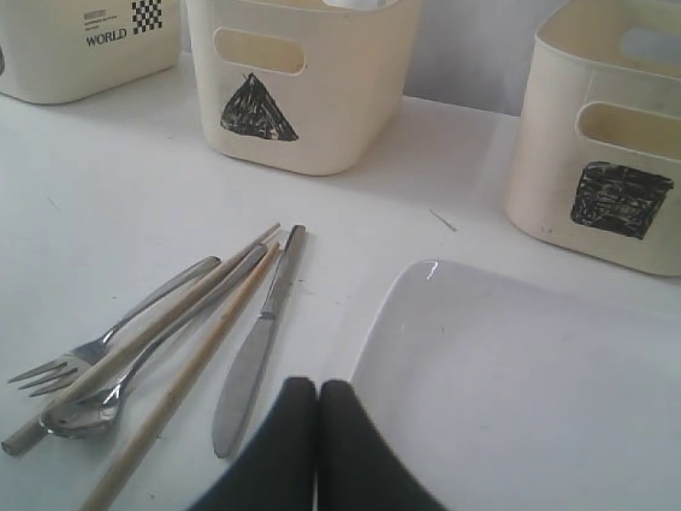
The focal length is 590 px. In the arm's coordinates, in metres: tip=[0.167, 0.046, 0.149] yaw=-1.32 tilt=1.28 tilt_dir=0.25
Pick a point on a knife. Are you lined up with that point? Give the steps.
Knife: at (248, 369)
Going straight down, the gripper lands: below the picture
Offset right in the picture ≈ -0.036 m
Offset up in the picture ≈ 0.169 m
Picture right, in the arm's axes = (cos(yaw), sin(yaw)) = (cos(-1.32), sin(-1.32)) = (0.248, -0.969)
Picture up, in the arm's axes = (-sin(yaw), cos(yaw)) = (0.969, 0.248)
Move = offset right * picture right + offset up * picture up = -0.036 * (0.248, -0.969) + 0.169 * (0.969, 0.248) = (0.155, 0.077) m
New position = tip + move = (0.167, 0.046) + (0.155, 0.077) = (0.322, 0.123) m
Distance to move = sqrt(0.155^2 + 0.077^2) = 0.173 m
Lined up (within 0.02 m)? 0.173 >= 0.02, so no
